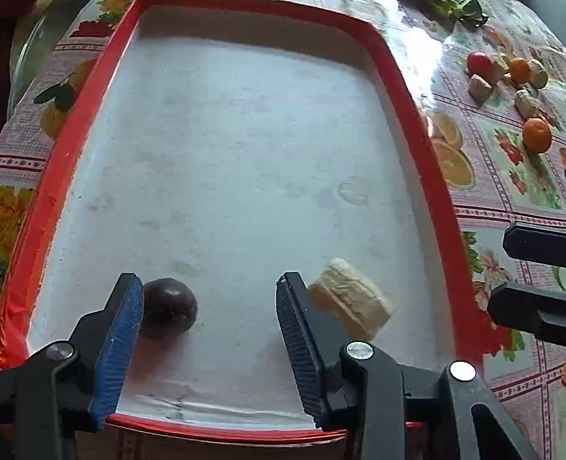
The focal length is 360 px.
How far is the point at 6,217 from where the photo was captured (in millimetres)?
150

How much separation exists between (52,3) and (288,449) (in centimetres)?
41.8

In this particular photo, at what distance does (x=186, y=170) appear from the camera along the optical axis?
18.9 centimetres

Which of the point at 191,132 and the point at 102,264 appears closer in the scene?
the point at 102,264

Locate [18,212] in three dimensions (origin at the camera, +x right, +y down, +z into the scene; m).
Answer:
(-0.139, -0.006, 0.153)

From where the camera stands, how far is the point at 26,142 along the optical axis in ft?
0.57

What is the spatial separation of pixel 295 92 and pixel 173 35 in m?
0.11

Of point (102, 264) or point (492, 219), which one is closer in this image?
point (102, 264)

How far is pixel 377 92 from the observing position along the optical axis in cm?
26.9

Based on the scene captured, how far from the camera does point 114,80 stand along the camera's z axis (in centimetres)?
20.0

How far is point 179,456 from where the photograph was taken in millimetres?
124

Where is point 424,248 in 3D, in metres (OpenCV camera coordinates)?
(0.084, 0.012, 0.201)

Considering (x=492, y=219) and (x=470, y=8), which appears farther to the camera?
(x=470, y=8)

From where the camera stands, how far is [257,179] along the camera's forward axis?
0.20 meters

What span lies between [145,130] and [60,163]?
0.06m

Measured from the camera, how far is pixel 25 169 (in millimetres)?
165

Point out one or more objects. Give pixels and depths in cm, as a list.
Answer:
- dark purple passion fruit [169,308]: 12.9 cm
- red-rimmed tray [110,80]: 19.5 cm
- tomato [479,63]: 33.0 cm

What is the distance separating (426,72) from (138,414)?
361 millimetres
